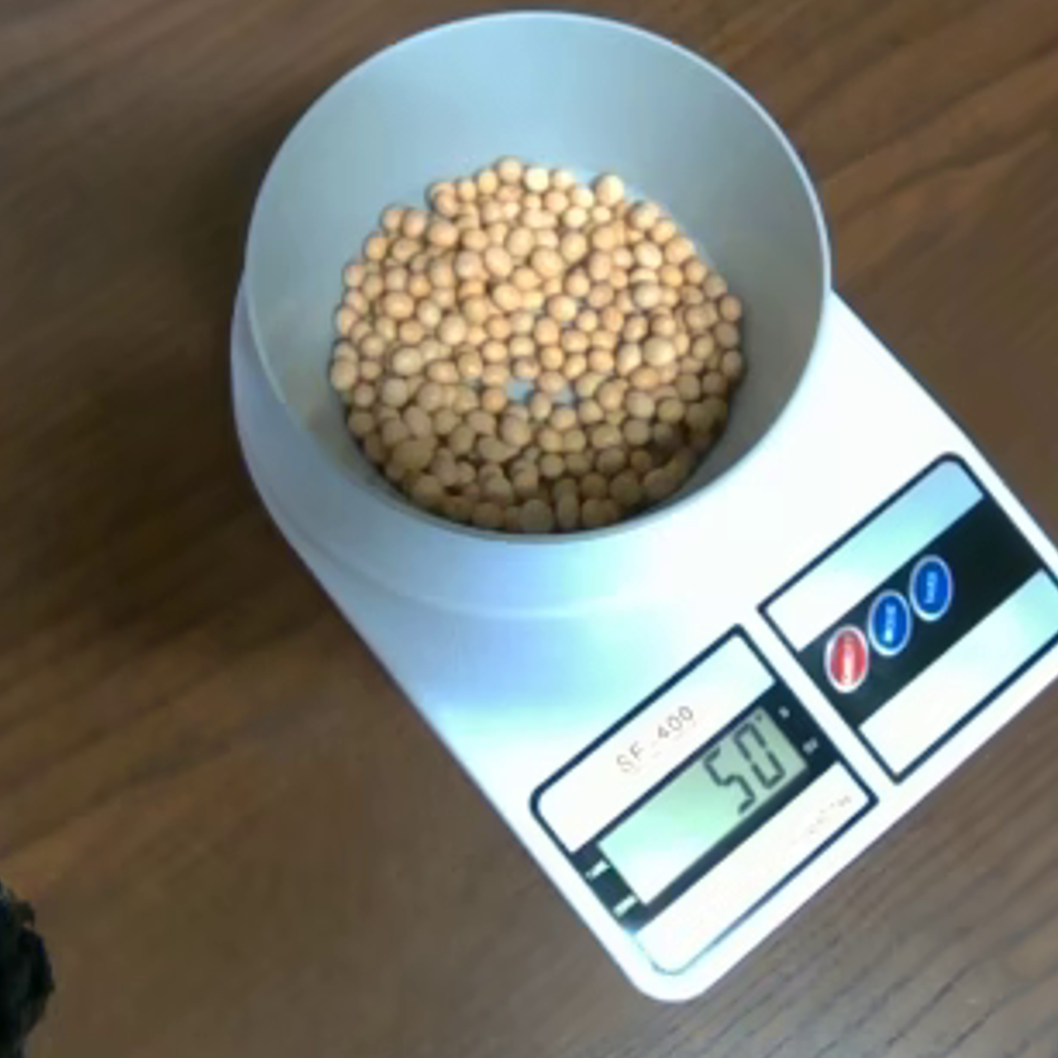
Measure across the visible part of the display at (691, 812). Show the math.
Real span ≈ 5.1 cm
Endpoints: (620, 870), (783, 738)
Span in the image = √((783 - 620)² + (870 - 738)²) = 210 px
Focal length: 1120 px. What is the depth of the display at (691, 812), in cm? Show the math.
Depth = focal length × real span / span in the image = 1120 × 5.1 / 210 = 27.2 cm
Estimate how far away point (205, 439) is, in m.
0.304
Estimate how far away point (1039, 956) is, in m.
0.279
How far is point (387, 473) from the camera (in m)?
0.250
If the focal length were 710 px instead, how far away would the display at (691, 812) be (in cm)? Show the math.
Depth = focal length × real span / span in the image = 710 × 5.1 / 210 = 17.2 cm
